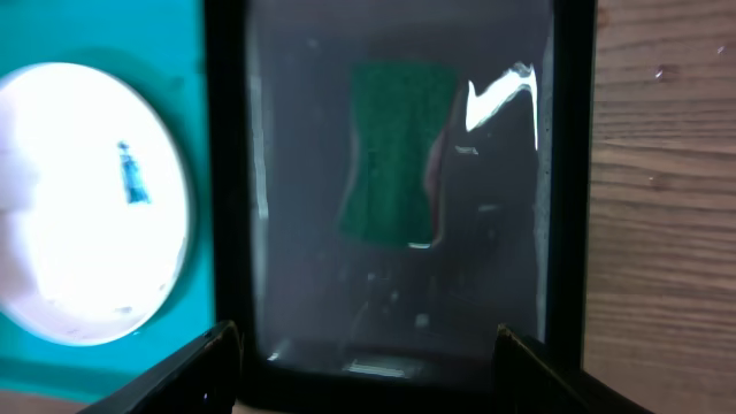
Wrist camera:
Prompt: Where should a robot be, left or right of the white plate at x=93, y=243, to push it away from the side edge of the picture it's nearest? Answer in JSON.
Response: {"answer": "left"}

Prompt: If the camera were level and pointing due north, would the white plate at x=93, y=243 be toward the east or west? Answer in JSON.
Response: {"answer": "west"}

